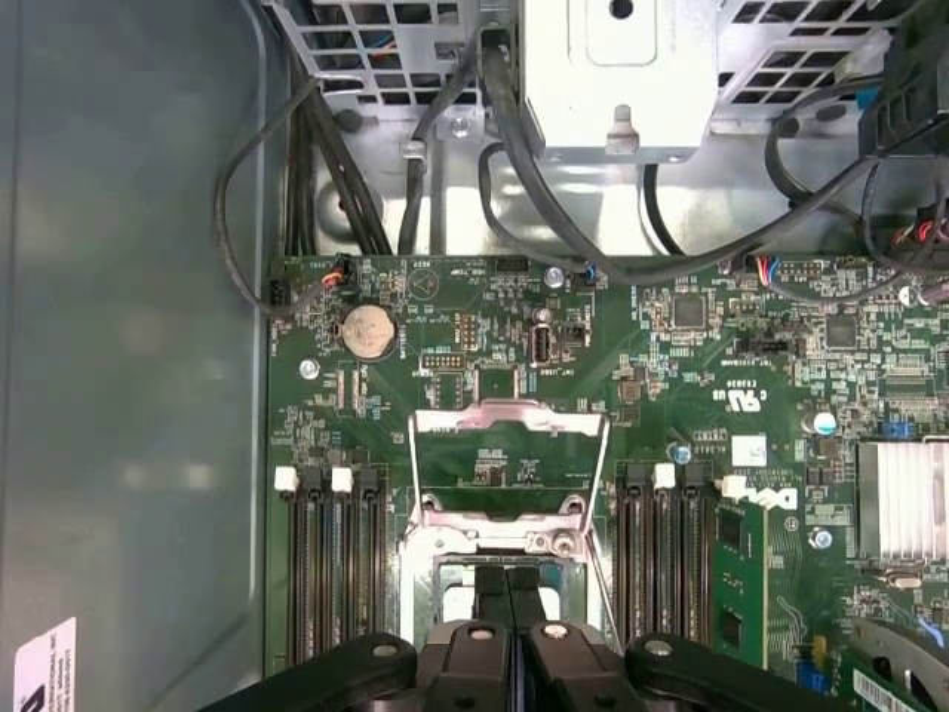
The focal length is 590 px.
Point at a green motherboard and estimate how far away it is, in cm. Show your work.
Pixel: (722, 381)
Edge pixels: (268, 460), (858, 482)
Span in the image = sqrt((858 - 268)^2 + (482 - 460)^2) = 590 px
Actual span: about 22.5 cm
Depth = focal length * actual span / span in the image = 590 * 22.5 / 590 = 22.5 cm
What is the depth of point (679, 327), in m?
0.23
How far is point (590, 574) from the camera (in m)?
0.22
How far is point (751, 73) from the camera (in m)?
0.21
